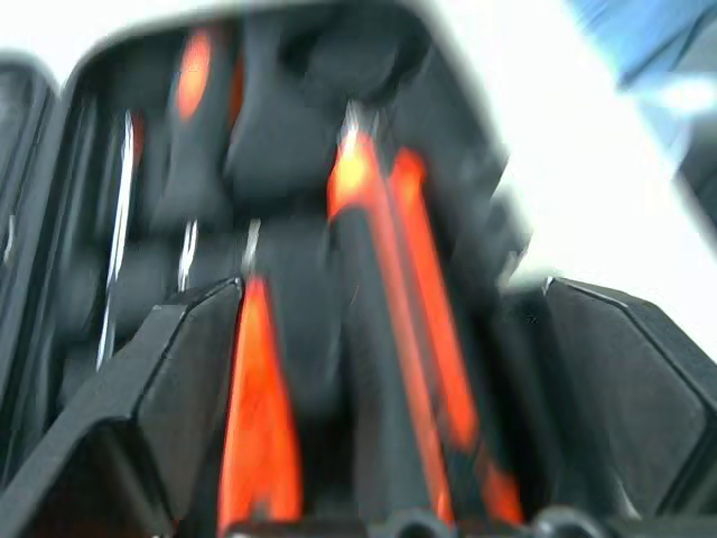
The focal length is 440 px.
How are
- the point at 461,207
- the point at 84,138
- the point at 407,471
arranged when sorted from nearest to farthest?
the point at 407,471, the point at 461,207, the point at 84,138

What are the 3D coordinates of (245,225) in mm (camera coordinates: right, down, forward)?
(-36, -15, 143)

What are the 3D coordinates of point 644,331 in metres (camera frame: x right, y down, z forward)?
(0.046, 0.009, 0.070)

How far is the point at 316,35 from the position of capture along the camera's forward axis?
178 millimetres

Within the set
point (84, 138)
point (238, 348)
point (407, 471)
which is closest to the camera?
point (407, 471)

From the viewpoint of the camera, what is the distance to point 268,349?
104mm

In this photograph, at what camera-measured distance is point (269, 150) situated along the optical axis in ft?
0.48

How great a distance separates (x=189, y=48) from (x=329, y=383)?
148 mm

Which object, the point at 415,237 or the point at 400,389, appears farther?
the point at 415,237

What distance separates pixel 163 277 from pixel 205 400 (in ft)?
0.20

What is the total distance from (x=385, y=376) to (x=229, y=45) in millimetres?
154

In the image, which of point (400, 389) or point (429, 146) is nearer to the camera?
point (400, 389)

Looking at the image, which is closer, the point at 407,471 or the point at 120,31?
the point at 407,471

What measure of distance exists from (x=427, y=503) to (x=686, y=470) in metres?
0.04

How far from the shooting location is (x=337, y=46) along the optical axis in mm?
178

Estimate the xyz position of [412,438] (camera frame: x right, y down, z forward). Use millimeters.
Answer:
(10, 30, 80)

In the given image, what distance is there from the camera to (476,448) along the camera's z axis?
0.283 feet

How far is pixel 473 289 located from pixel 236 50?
0.14 metres

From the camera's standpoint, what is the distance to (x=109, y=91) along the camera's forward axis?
174mm

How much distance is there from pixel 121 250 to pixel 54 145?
0.05 meters

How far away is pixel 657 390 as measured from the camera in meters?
0.07

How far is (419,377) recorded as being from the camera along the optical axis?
87 mm

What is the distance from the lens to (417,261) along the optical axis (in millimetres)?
103
